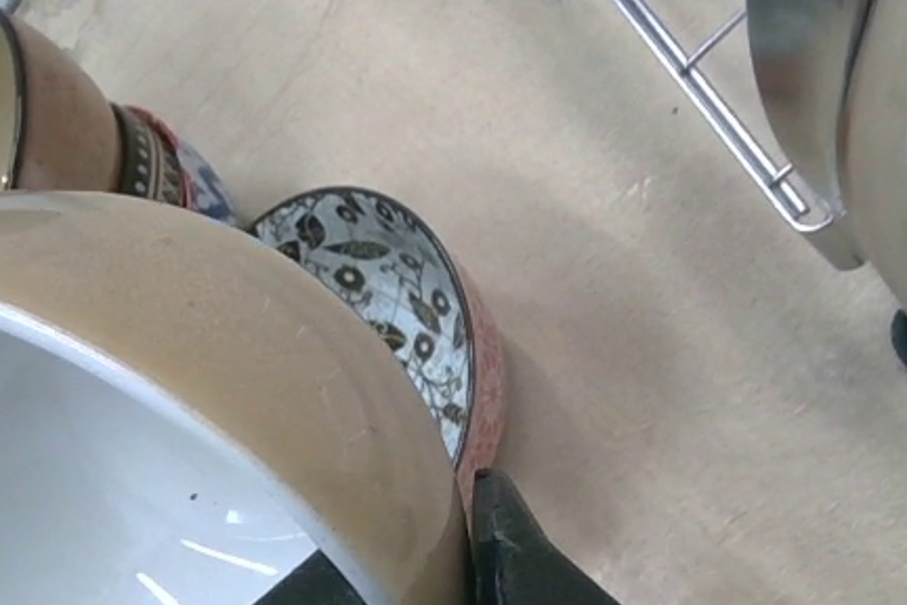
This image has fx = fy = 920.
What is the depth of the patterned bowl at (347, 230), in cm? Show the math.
Actual size ~ 9.0 cm
Edge pixels: (310, 191), (501, 434)
Size in the image = sqrt((501 - 310)**2 + (434 - 191)**2) = 309 px
Distance = focal length * actual size / size in the image = 920 * 9.0 / 309 = 26.8 cm
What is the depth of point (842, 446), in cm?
22.4
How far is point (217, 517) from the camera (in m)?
0.169
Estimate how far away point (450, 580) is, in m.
0.096
